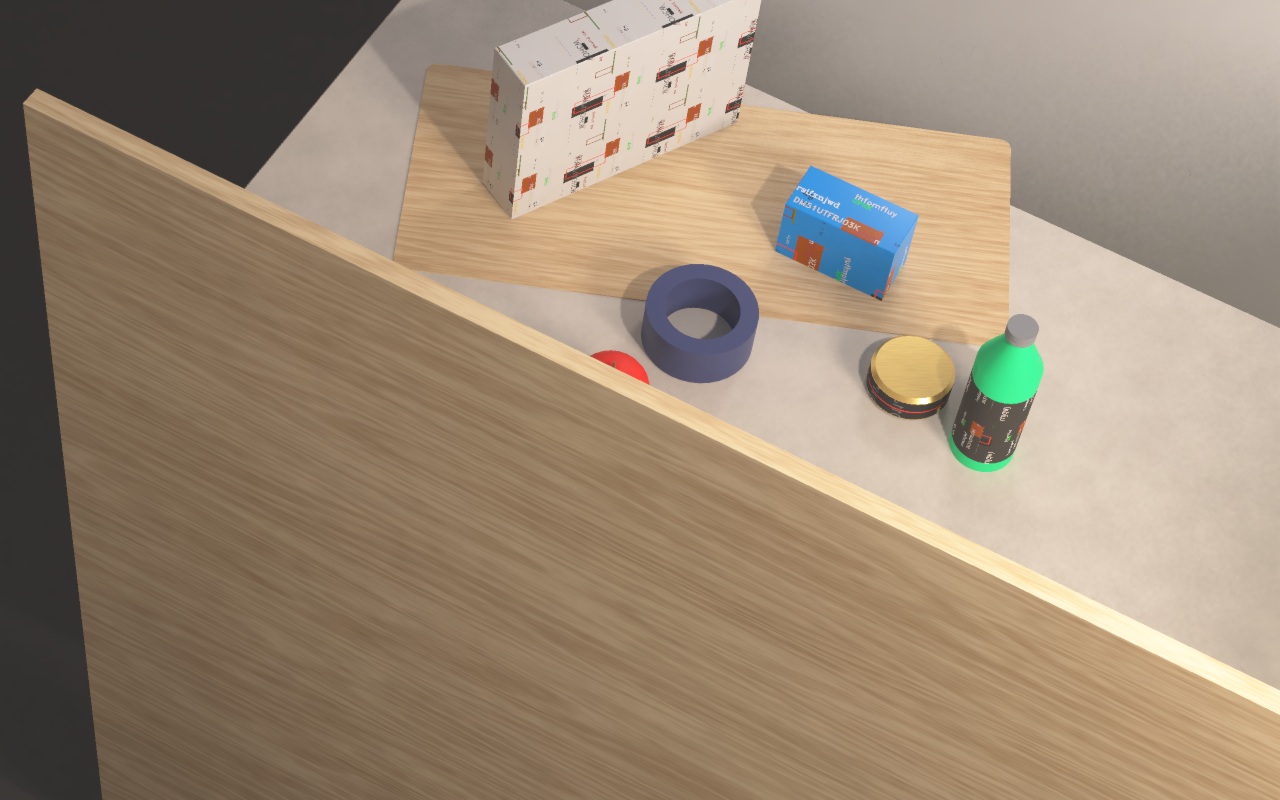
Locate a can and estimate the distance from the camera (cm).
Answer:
(910, 377), 277.9 cm

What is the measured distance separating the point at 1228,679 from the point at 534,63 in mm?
975

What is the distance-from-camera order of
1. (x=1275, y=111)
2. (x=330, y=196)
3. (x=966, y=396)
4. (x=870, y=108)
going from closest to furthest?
(x=966, y=396)
(x=330, y=196)
(x=1275, y=111)
(x=870, y=108)

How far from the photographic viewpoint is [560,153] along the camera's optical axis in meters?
2.846

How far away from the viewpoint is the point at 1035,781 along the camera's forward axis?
2.364 meters

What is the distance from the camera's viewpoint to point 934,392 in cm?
277.1

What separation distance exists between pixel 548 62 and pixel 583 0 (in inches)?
32.23

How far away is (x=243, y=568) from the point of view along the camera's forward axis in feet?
9.093

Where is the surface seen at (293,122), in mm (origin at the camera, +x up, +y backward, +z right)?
(412, -4169, -515)

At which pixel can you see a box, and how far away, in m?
(611, 93), 2.817 m

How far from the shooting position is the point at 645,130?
9.532 feet

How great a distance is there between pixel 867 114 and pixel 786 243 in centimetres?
60.8

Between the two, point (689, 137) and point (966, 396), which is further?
point (689, 137)

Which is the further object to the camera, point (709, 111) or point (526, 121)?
point (709, 111)

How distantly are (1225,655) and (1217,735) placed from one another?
0.488 m

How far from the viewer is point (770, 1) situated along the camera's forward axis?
11.099ft

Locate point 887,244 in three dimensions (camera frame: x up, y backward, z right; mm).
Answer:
(156, -2818, 248)

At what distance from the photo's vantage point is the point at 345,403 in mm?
2458

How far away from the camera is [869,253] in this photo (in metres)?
2.829
